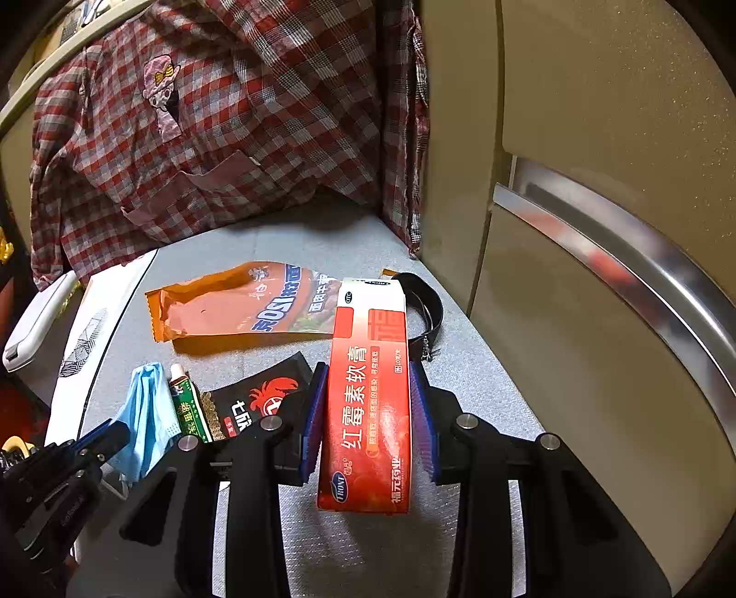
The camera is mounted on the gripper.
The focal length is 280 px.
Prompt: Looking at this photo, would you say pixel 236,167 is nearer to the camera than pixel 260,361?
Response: No

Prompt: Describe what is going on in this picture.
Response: A black gripper holds a red and white box with Chinese writing above a grey surface. Behind and beside it lie an orange plastic packet, a blue face mask, a small green tube, a black packet and a black strap. A red checked cloth hangs at the back, and beige panels with a curved metallic handle are on the right.

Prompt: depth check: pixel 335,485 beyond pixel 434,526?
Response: No

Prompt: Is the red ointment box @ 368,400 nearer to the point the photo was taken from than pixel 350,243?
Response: Yes

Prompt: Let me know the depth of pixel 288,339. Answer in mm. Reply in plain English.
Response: Around 228mm.

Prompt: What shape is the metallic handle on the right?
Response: It is a long, curved strip.

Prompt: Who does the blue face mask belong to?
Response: The photo can't tell us that.

